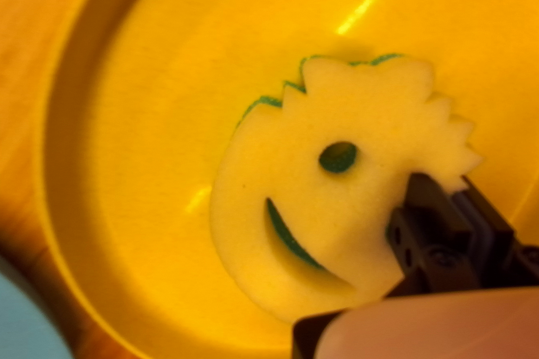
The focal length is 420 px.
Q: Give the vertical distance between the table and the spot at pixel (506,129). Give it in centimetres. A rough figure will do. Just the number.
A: 0
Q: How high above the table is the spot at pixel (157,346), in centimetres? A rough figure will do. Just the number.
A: 2
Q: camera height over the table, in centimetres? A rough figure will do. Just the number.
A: 17
